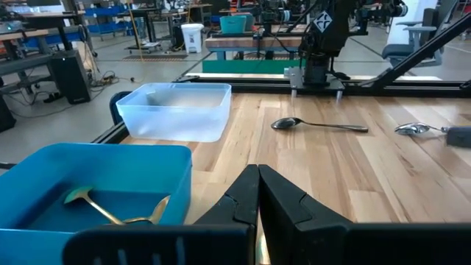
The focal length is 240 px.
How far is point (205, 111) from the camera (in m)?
0.385
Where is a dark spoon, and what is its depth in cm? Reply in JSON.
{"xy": [287, 122], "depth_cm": 45.2}
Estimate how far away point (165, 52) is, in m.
5.186
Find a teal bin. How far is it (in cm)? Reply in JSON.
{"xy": [232, 23], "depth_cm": 167.7}
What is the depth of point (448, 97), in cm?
55.2
